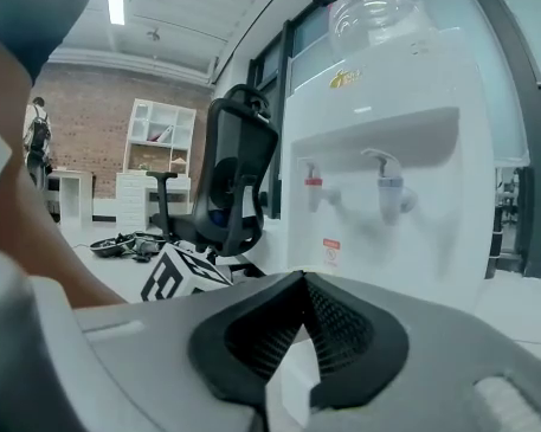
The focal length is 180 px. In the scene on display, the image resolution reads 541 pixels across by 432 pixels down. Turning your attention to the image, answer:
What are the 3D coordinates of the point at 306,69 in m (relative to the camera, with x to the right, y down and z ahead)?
(0.238, -1.146, 1.100)

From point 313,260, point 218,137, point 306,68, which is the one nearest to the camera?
point 313,260

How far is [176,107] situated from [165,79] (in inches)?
21.12

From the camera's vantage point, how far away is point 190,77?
236.6 centimetres

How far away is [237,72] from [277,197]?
73.76 inches

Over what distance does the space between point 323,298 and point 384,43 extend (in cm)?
26.9

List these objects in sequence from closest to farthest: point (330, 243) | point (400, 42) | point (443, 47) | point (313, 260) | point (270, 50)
1. point (443, 47)
2. point (400, 42)
3. point (330, 243)
4. point (313, 260)
5. point (270, 50)

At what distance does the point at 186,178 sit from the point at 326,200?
2813 mm

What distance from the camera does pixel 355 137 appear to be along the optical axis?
19.4 centimetres

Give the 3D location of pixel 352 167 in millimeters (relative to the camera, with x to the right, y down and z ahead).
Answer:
(107, -63, 213)

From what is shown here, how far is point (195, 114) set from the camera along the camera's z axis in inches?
101.72

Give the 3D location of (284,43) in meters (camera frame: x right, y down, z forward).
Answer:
(0.062, -1.653, 1.256)

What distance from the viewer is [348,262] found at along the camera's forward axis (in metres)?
0.236

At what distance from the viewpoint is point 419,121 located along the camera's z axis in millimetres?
126

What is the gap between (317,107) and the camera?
0.748ft

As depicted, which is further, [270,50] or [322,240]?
[270,50]

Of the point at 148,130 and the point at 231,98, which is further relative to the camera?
the point at 148,130

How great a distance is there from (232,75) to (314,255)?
261.7 centimetres

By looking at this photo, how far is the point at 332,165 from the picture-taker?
238 mm

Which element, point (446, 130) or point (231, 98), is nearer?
point (446, 130)

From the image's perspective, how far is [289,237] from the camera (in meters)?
0.305

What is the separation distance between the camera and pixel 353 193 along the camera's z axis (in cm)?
21.8

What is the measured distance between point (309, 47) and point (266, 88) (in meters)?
0.601
